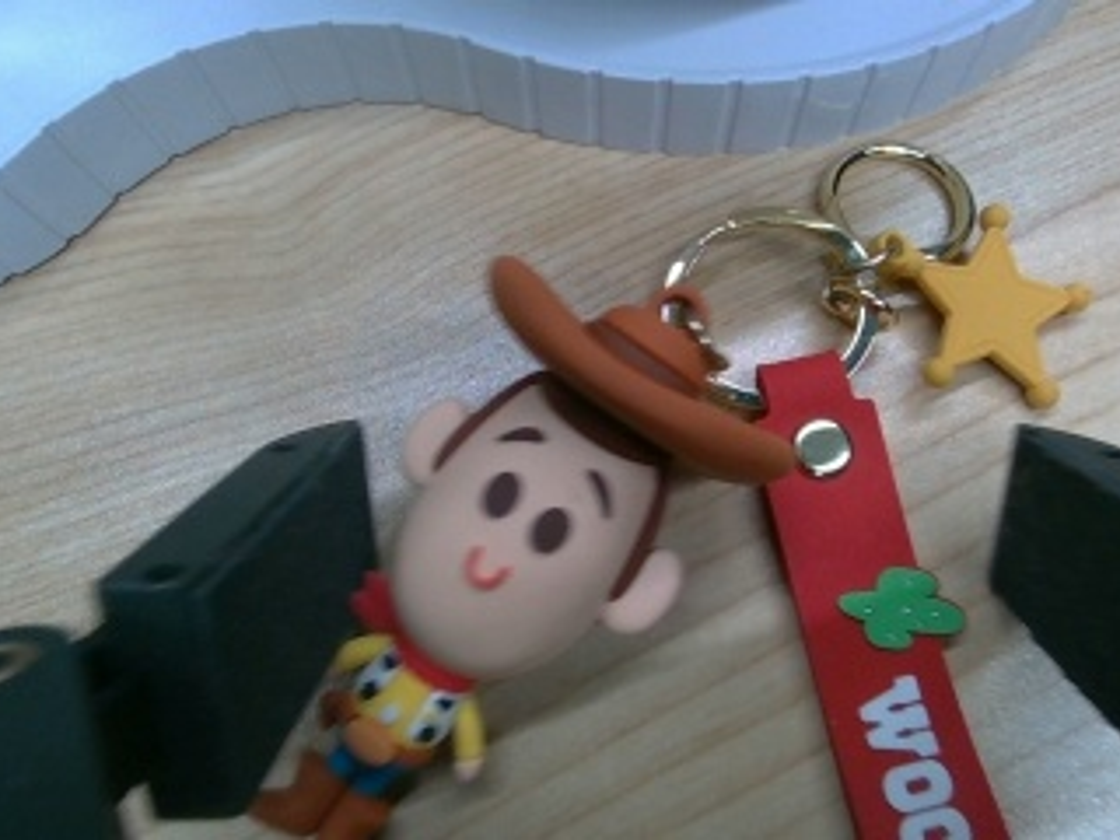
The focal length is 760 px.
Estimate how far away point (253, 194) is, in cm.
11.9
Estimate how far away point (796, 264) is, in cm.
11.5
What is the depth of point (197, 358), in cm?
11.0
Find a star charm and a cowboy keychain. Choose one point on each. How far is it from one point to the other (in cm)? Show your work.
Star charm: pixel (981, 306), depth: about 10.8 cm
Cowboy keychain: pixel (547, 526), depth: about 7.9 cm
Gap across the image: about 6.5 cm
Depth gap = 10.8 - 7.9 = 2.9 cm
Straight-line distance = sqrt(gap across the image^2 + depth gap^2) = sqrt(6.5^2 + 2.9^2) = 7.1 cm
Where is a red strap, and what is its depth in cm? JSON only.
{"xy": [827, 547], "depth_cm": 9.7}
